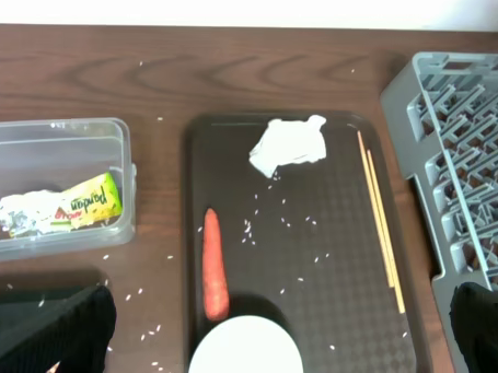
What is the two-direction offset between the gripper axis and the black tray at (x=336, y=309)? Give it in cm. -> right: 6.8 cm, down: 28.2 cm
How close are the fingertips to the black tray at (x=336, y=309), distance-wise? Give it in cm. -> 39.3 cm
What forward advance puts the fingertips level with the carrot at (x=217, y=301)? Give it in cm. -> 23.4 cm
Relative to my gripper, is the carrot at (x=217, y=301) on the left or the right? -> left
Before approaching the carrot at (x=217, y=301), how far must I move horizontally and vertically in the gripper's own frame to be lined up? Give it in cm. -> left: 7.7 cm, down: 23.8 cm
